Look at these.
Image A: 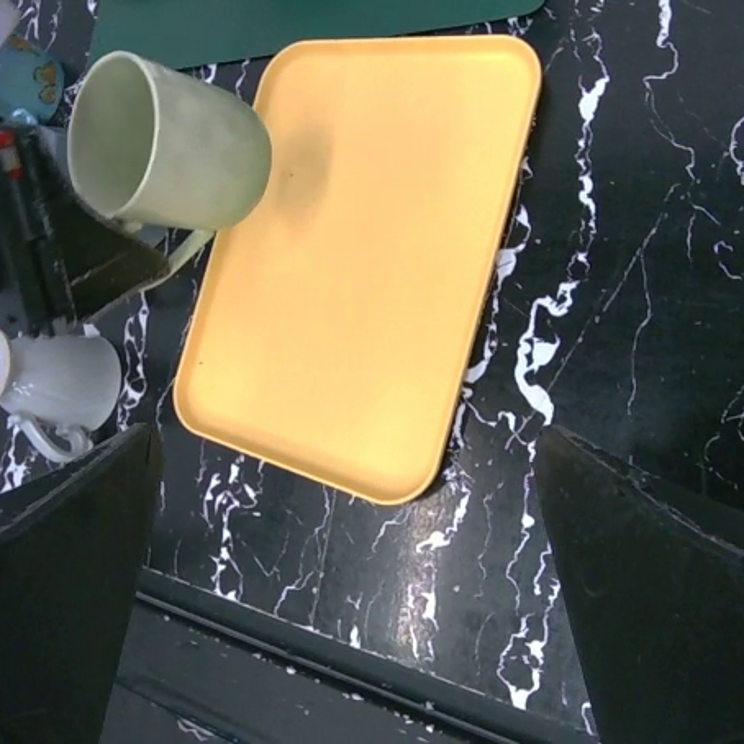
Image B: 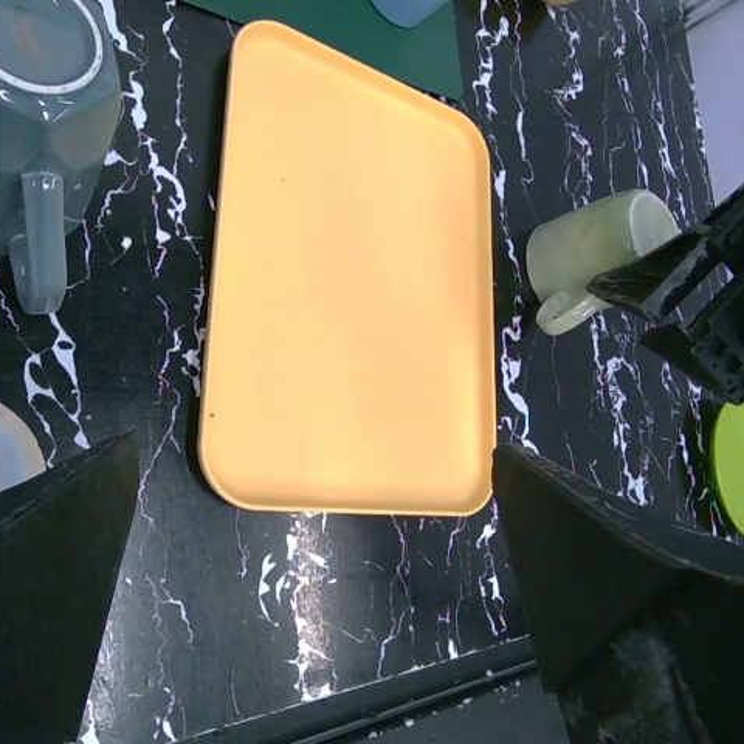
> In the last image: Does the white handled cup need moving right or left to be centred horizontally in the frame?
left
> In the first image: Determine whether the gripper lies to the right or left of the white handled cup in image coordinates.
right
